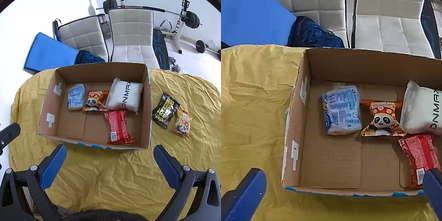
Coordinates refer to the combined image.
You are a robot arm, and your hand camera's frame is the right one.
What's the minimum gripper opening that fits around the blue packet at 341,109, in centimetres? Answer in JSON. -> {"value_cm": 7.3}
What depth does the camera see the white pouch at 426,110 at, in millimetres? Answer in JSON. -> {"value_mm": 364}
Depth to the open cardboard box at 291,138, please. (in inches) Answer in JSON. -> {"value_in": 12.2}
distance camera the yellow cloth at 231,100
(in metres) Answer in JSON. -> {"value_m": 0.425}
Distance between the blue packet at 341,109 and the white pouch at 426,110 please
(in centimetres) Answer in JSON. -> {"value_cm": 17.3}
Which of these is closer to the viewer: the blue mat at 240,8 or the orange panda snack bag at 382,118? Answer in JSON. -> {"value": "orange panda snack bag"}
